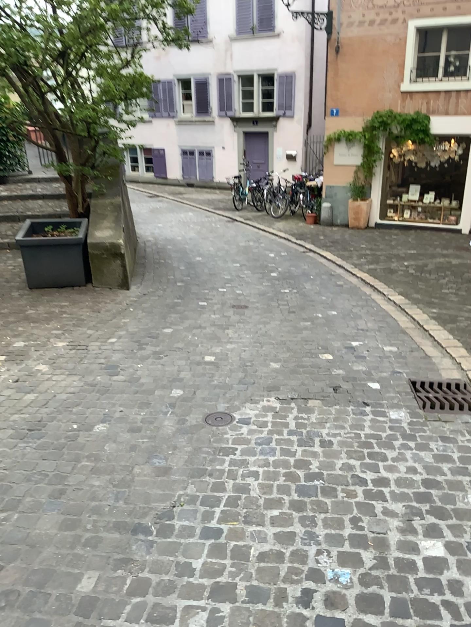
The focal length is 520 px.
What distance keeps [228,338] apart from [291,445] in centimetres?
182

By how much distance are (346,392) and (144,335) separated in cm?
191

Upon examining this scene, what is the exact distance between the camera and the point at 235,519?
2186 mm

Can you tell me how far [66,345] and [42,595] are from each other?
2.65m

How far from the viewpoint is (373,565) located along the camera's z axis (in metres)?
1.93

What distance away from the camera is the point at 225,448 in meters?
2.74

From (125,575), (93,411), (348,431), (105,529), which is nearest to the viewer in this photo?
(125,575)

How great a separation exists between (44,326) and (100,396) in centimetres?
175

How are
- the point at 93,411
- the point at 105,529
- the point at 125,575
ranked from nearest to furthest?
the point at 125,575, the point at 105,529, the point at 93,411

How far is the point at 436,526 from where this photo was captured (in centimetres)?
212

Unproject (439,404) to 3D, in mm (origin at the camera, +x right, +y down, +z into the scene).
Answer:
(1254, 599, 3193)

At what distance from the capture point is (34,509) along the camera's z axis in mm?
2281

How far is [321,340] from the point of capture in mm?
4375

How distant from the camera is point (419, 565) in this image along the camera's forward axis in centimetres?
193

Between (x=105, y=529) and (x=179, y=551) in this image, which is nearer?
(x=179, y=551)

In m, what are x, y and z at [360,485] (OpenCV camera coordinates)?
(0.58, 0.82, 2.39)

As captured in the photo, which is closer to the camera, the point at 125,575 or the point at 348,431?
the point at 125,575

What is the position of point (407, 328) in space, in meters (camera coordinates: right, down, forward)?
(1.55, 0.19, 4.68)

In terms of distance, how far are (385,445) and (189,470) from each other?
3.36 feet

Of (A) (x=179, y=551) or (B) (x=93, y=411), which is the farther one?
(B) (x=93, y=411)

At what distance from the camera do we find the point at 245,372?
3.75 meters

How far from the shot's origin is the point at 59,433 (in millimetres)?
2916

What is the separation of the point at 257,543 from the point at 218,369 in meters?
1.83
